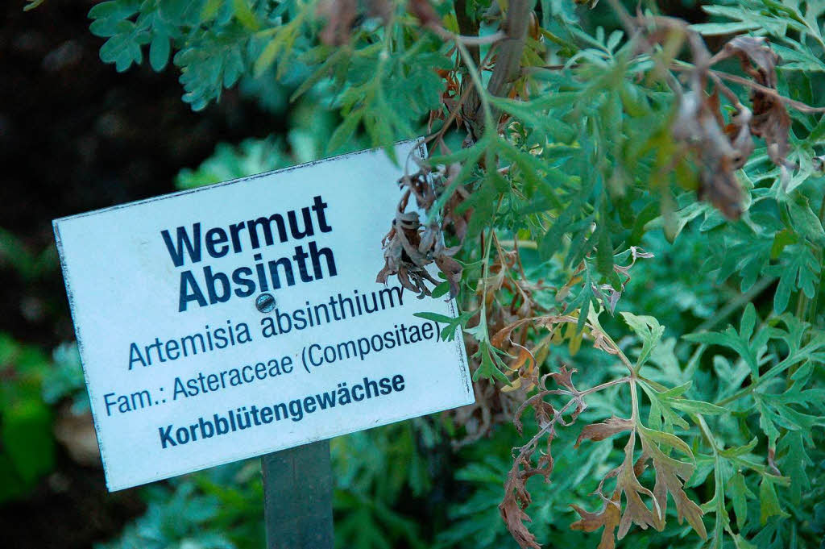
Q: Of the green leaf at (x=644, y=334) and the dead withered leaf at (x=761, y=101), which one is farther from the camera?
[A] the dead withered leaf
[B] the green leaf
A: [B] the green leaf
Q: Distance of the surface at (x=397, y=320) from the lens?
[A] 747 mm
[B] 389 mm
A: [B] 389 mm
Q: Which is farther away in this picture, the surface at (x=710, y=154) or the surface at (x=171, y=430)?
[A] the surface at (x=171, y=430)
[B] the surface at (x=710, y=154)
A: [A] the surface at (x=171, y=430)
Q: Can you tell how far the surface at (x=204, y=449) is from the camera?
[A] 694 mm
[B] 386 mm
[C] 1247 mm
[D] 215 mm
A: [B] 386 mm
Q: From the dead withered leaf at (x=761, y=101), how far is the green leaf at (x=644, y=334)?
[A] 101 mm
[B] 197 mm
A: [A] 101 mm
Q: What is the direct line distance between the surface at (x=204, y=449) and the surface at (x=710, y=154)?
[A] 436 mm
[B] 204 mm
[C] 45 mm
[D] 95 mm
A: [B] 204 mm
